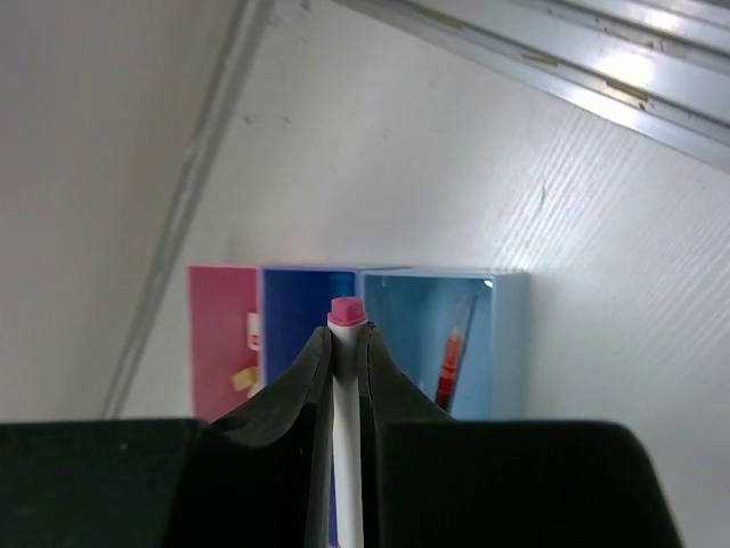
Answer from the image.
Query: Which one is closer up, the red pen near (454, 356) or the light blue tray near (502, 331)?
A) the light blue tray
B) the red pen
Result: A
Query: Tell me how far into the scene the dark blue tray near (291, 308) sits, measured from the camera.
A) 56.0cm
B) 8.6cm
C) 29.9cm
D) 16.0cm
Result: C
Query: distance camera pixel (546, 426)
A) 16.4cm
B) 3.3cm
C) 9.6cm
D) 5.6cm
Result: B
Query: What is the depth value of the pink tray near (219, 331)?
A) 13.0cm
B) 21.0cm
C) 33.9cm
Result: C
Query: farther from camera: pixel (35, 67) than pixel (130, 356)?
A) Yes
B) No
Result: B
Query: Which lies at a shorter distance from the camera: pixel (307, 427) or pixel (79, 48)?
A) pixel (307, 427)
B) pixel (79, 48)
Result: A
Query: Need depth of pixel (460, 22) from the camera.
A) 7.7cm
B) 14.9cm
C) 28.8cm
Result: C
